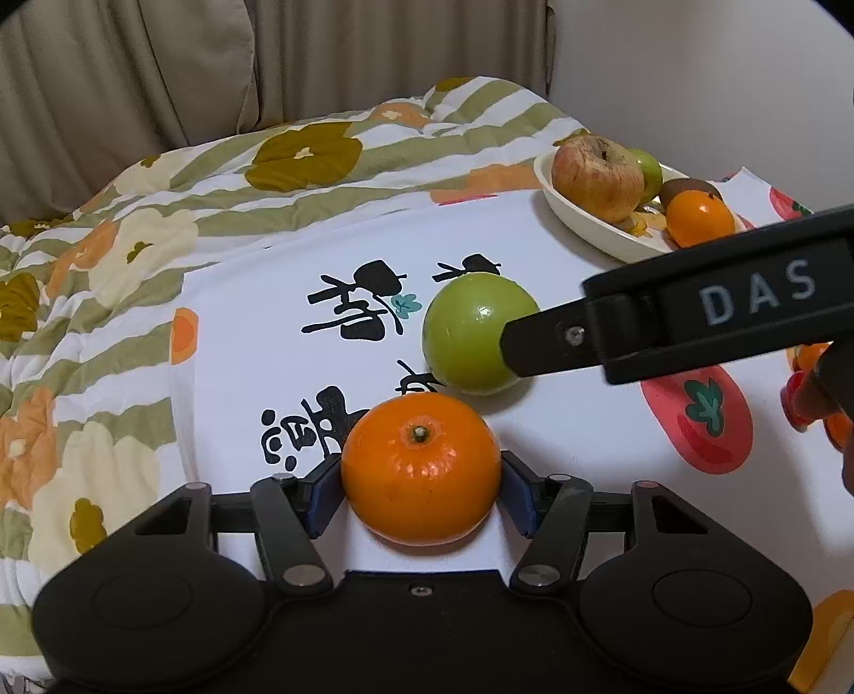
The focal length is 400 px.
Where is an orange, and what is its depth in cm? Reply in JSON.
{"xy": [421, 467], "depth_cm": 12.0}
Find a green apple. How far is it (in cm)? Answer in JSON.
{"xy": [470, 331], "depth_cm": 16.0}
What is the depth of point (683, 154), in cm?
81.9
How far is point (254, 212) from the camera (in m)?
0.643
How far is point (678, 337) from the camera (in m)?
0.067
